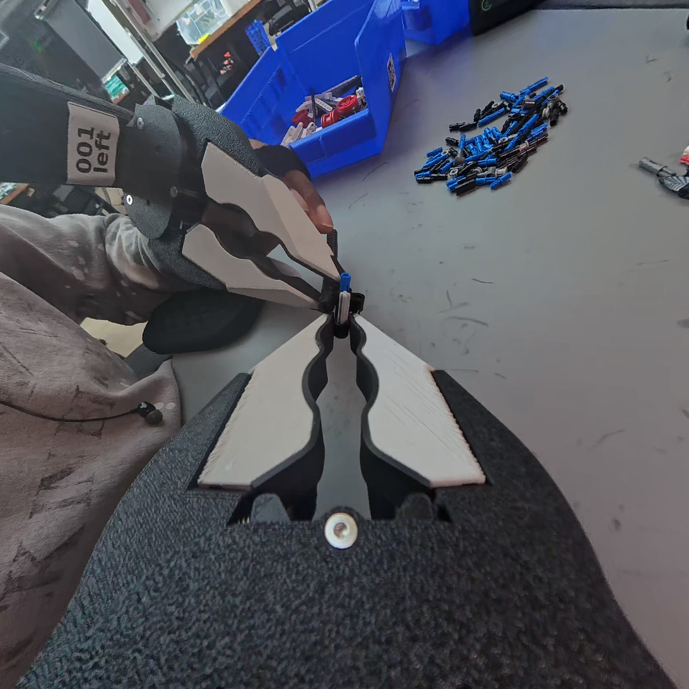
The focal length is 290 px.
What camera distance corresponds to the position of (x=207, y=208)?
183mm

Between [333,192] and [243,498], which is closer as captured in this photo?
[243,498]

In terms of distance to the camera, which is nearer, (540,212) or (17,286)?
(540,212)

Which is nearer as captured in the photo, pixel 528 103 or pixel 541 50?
pixel 528 103

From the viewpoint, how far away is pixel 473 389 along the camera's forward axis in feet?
0.557

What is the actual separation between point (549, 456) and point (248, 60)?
3152 mm

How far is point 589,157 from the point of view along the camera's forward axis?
0.700ft

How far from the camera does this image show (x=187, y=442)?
7.2 cm

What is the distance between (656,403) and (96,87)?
212.74 inches

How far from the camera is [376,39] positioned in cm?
31.2

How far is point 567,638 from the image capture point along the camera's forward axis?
0.040 m

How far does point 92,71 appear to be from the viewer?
171.4 cm

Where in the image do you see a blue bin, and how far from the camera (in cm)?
(335,126), 31.8 cm

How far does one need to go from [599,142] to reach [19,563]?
44.1cm

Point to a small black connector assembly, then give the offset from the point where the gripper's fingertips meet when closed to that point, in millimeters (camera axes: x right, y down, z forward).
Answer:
(345, 304), offset (0, -4, -18)

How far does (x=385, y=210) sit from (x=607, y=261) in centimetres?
18.6

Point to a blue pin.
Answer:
(345,280)

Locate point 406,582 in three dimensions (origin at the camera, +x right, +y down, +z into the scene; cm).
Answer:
(1.0, 3.7, 4.5)

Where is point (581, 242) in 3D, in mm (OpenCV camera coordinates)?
(152, -65, 185)

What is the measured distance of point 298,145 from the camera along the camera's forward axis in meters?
0.342
